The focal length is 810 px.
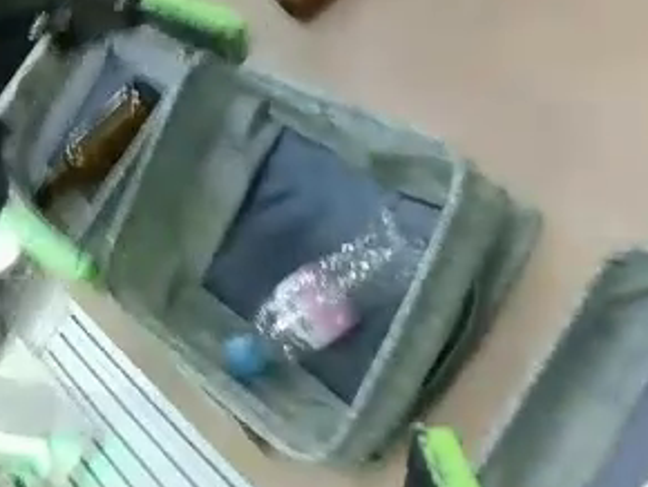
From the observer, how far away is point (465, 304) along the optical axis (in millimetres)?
521

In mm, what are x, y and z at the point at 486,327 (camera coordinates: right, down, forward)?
(113, 57, 547)

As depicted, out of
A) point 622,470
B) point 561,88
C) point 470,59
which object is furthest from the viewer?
point 470,59

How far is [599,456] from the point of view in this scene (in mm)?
464

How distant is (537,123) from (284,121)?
0.747 feet

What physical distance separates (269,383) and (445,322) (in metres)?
0.165

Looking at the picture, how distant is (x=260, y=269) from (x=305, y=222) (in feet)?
0.180

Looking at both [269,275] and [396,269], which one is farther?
[269,275]

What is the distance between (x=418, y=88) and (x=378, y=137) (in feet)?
0.476

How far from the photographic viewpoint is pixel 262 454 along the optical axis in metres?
0.610

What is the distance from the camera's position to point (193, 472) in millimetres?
829

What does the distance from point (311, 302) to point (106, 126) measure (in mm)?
352

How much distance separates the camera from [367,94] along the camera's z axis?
0.681 metres

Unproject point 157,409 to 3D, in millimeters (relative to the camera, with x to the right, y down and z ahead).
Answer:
(-187, 191, 890)

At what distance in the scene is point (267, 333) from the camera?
0.606 meters

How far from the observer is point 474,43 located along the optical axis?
63.5 cm

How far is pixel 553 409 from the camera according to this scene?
46.3cm

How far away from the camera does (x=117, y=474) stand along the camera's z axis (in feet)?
2.900

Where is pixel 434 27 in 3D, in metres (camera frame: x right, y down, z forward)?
(0.097, -0.181, 0.663)

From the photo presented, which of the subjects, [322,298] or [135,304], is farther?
[135,304]

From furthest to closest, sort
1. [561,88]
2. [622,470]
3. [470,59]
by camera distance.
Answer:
[470,59], [561,88], [622,470]

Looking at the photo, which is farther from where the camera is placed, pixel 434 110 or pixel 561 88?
pixel 434 110

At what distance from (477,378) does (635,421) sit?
118 millimetres
